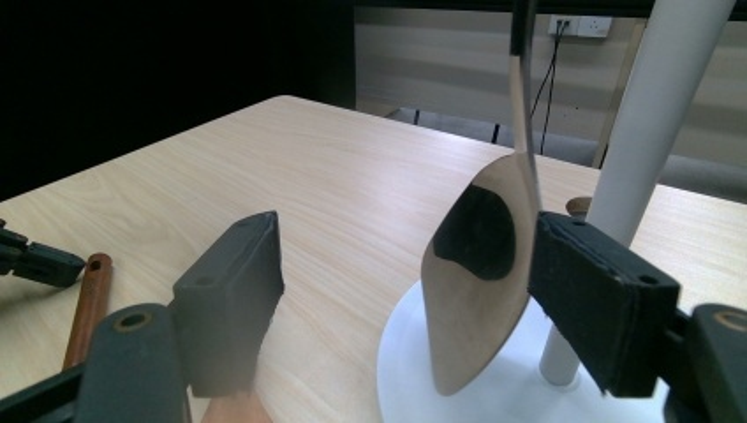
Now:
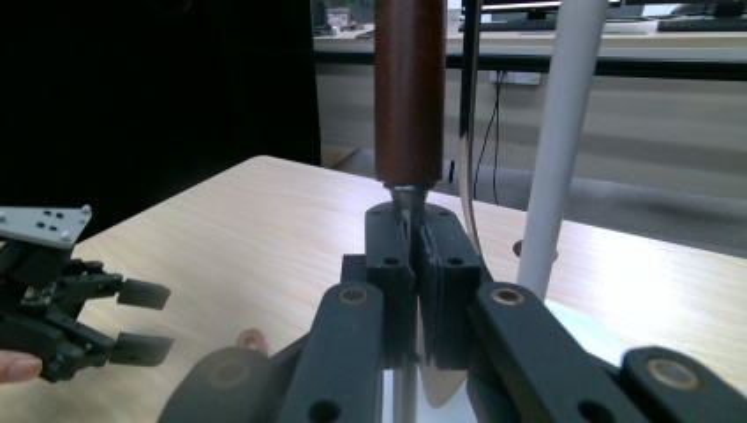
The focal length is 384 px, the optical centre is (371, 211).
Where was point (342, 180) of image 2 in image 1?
[370, 123]
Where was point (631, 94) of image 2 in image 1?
[723, 50]
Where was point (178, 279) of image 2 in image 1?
[172, 213]
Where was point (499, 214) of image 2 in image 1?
[552, 166]
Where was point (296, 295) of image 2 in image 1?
[293, 237]
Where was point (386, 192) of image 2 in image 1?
[422, 137]
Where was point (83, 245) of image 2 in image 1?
[83, 175]
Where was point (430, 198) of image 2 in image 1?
[469, 145]
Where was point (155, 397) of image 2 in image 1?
hidden
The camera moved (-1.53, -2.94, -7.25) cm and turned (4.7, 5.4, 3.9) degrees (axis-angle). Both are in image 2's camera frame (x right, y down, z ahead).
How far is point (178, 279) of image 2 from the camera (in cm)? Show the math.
Match in image 1: (172, 213)
Lens distortion: small
Without the rotation = (172, 213) rotated by (-4.7, -5.4, -3.9) degrees = (124, 261)
Shift in x = 124 - 178 = -54 px
Pixels from centre = 124 - 371 = -247 px
Depth = (focal length * move right - pixels from centre * move ahead) / shift = (384 * (-1.53) - (-247) * (-7.25)) / (-54) = (-587.52 - 1790.75) / (-54) = -2378.27 / (-54) = 44.0 cm
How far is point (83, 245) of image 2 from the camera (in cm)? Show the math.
Match in image 1: (83, 175)
Lens distortion: small
Without the rotation = (83, 175) rotated by (-4.7, -5.4, -3.9) degrees = (22, 227)
Shift in x = 22 - 83 = -61 px
Pixels from centre = 22 - 371 = -349 px
Depth = (focal length * move right - pixels from centre * move ahead) / shift = (384 * (-1.53) - (-349) * (-7.25)) / (-61) = (-587.52 - 2530.25) / (-61) = -3117.77 / (-61) = 51.1 cm
